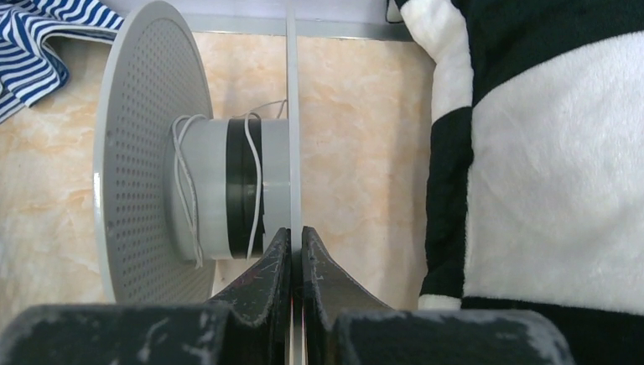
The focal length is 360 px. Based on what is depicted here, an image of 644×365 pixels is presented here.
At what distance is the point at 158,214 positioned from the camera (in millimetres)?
164

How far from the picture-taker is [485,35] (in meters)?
0.28

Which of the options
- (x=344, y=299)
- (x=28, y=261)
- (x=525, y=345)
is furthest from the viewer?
(x=28, y=261)

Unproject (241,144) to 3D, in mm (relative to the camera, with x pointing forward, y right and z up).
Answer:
(185, -41, 19)

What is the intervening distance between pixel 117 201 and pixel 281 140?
8.4 cm

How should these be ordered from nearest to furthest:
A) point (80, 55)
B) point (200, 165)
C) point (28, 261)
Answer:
point (200, 165)
point (28, 261)
point (80, 55)

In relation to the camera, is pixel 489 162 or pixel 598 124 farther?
pixel 489 162

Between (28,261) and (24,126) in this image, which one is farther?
(24,126)

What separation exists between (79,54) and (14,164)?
116mm

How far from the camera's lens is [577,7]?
0.754 ft

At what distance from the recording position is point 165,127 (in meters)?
0.17

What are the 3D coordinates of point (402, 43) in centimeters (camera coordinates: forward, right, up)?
(39.6, 8.7, 15.1)

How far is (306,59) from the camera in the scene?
1.217 feet

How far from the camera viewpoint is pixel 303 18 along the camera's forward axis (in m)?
0.40

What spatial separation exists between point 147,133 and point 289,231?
0.08 m

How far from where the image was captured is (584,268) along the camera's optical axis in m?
0.18

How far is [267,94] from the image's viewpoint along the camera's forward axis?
13.85 inches

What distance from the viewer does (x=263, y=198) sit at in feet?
0.59

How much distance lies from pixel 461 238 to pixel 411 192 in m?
0.10

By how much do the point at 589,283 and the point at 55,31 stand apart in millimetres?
385

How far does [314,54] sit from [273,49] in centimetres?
4.1

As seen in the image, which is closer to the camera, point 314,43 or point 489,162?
point 489,162

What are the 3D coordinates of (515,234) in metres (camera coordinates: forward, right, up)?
(0.213, 0.112, -0.030)
